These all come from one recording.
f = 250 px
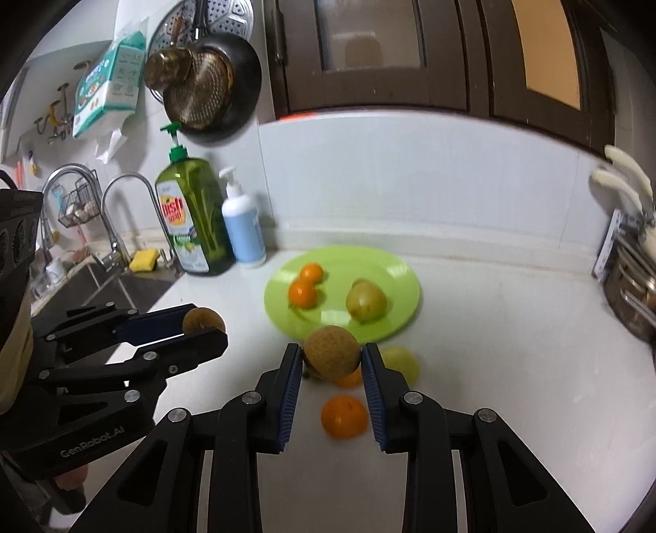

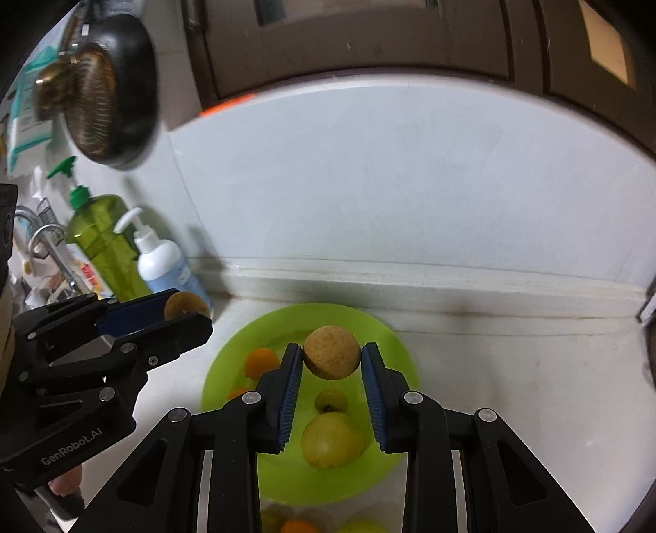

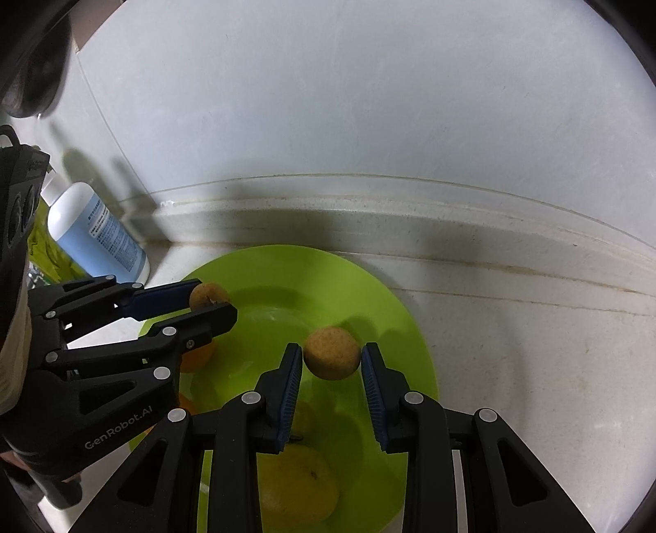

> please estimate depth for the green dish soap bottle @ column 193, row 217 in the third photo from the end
37 cm
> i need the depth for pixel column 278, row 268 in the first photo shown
41 cm
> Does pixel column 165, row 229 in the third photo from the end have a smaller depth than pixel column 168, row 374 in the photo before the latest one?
no
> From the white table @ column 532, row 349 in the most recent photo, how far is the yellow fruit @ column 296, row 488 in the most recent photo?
18 cm
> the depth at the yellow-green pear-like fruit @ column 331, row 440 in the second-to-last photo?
16 cm
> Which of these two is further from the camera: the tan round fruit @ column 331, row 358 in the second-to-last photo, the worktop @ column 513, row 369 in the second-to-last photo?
the worktop
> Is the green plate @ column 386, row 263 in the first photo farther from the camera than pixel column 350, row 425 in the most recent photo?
yes
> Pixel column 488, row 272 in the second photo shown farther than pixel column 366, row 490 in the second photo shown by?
8 cm
